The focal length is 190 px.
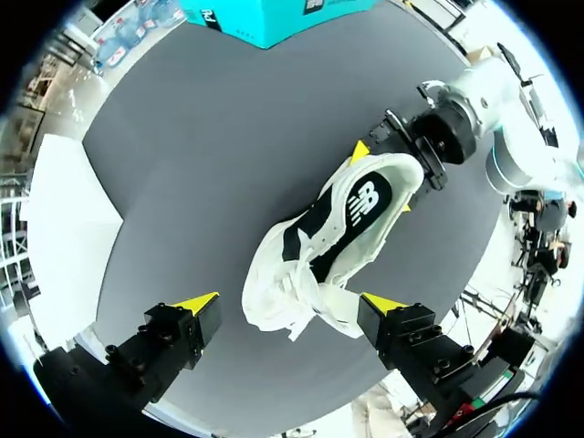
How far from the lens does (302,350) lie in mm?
299

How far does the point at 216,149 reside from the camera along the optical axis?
25.9 cm

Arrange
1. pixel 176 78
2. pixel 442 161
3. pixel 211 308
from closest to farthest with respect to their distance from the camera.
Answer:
1. pixel 211 308
2. pixel 442 161
3. pixel 176 78

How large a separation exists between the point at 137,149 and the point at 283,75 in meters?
0.288

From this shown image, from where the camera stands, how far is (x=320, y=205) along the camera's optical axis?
209 millimetres

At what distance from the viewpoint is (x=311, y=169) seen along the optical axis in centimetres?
26.9

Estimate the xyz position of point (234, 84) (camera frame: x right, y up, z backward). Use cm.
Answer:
(-9.2, 23.0, -24.8)

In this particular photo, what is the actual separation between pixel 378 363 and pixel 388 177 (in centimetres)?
39.1

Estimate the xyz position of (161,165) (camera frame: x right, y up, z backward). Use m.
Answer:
(-0.211, 0.095, -0.256)

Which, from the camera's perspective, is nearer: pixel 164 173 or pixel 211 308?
pixel 211 308

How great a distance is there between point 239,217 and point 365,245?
17.5 cm

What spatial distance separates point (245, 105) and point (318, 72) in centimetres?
13.9

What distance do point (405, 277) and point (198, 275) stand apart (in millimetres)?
356

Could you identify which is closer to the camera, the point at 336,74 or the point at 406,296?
the point at 336,74

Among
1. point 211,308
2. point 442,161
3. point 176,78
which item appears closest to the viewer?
point 211,308

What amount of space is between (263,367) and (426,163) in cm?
44.4

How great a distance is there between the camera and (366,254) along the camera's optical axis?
0.206 metres

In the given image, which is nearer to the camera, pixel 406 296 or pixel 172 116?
pixel 172 116

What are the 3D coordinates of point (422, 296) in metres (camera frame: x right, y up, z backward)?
(0.267, -0.146, -0.302)

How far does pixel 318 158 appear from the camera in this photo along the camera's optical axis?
268 mm

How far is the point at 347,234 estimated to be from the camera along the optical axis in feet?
0.797

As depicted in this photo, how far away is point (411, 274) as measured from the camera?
0.295 metres

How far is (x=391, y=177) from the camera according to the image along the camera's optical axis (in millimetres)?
222
